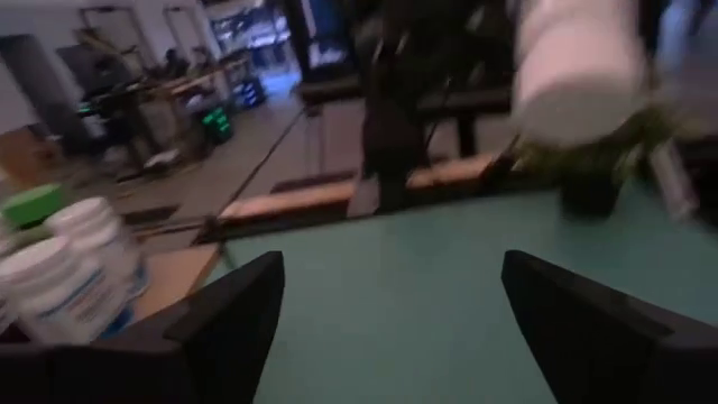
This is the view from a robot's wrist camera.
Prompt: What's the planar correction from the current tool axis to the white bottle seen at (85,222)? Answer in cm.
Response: left 22.4 / down 5.2

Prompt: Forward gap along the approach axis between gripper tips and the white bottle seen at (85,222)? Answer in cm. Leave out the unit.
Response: 15.9

